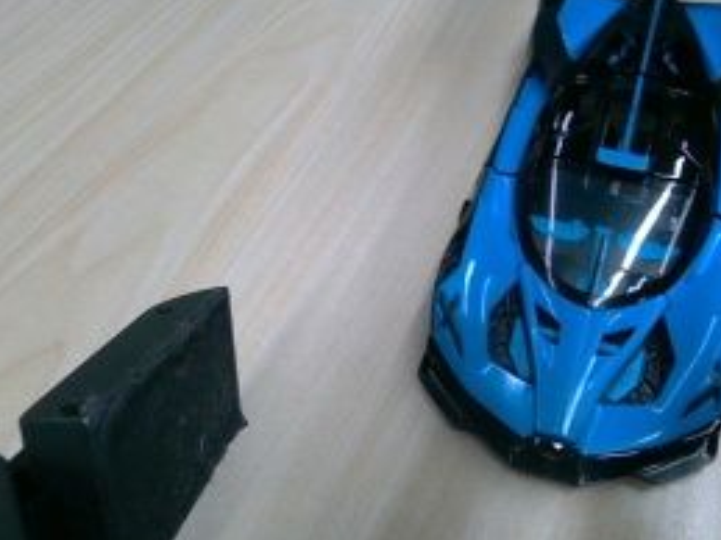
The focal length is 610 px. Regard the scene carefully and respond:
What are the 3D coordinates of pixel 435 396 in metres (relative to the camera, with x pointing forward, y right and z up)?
(0.136, 0.017, -0.029)

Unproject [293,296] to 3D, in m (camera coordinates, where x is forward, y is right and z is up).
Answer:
(0.164, -0.017, -0.007)

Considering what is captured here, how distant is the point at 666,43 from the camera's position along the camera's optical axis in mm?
144

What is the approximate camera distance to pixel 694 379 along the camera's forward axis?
11.4 centimetres

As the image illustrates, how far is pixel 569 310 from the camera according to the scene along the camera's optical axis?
4.88 inches

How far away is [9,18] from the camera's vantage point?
0.260m

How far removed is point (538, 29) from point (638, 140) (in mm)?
45

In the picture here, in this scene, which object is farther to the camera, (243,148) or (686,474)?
(243,148)

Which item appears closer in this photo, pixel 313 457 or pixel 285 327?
pixel 313 457

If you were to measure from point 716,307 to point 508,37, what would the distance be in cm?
13.1

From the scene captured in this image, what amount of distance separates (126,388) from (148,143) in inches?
6.03

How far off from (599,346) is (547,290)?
0.016 metres

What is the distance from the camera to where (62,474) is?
0.215 feet

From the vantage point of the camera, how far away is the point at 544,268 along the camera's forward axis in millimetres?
129

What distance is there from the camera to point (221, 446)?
9.3 centimetres

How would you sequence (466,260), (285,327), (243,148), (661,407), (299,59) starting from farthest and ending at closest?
(299,59) > (243,148) > (285,327) > (466,260) > (661,407)

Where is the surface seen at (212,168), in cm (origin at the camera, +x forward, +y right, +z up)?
(19.6, -4.5, 3.2)

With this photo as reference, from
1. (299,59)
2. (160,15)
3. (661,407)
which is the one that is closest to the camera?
(661,407)

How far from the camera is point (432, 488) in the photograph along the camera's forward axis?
0.131 meters

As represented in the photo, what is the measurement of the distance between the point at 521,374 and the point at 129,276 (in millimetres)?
113

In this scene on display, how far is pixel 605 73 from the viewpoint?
0.479 feet

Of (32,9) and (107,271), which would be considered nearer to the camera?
(107,271)

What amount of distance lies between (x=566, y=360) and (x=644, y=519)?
37mm
